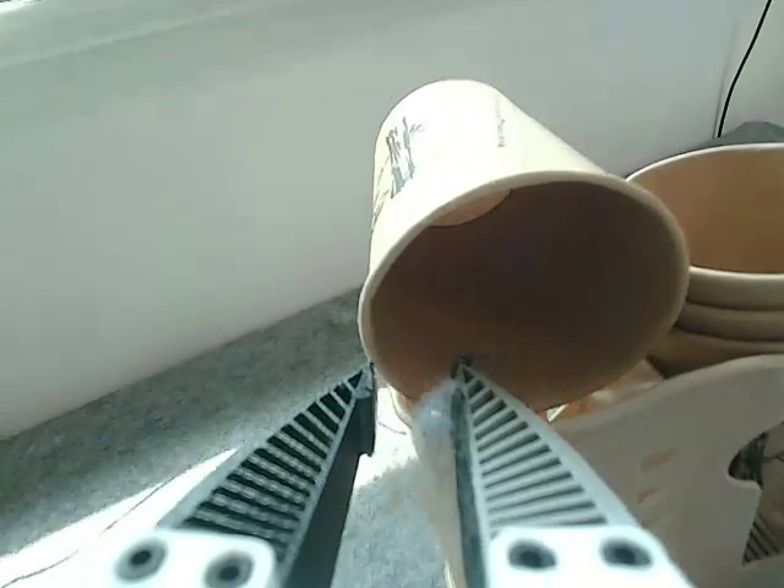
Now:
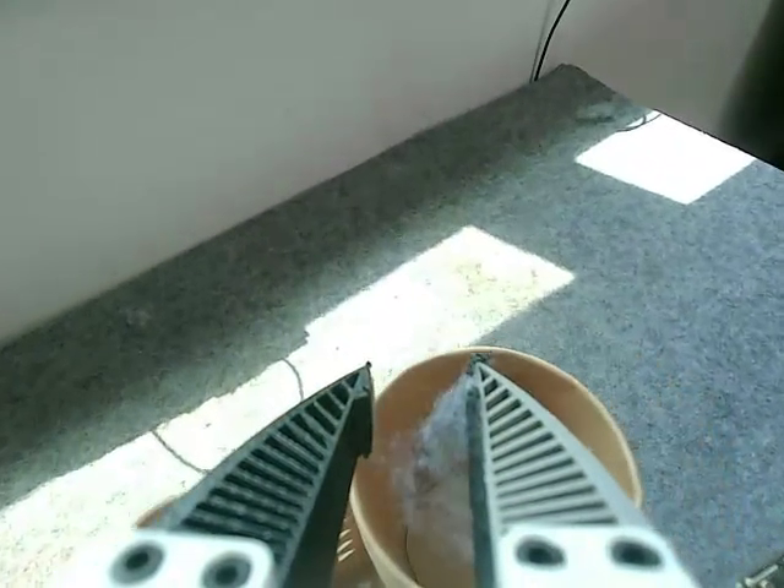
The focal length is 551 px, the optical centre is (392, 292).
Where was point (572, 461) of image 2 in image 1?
on the gripper
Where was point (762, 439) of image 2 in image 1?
out of view
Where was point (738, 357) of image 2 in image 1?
out of view
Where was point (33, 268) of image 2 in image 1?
[260, 274]
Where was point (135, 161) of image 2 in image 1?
[346, 185]
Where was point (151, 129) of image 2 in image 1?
[361, 158]
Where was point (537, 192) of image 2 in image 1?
hidden
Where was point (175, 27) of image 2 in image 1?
[388, 71]
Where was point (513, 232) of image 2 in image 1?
hidden
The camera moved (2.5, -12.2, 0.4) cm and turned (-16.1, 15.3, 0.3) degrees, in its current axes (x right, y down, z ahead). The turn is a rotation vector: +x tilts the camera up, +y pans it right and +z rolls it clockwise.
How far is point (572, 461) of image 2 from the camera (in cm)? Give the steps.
In image 1: it moves with the camera, so can't triangulate
Depth by eye ≈ 9.6 cm
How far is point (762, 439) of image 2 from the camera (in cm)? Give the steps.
In image 1: out of view, so can't triangulate
Depth by eye ≈ 35.1 cm
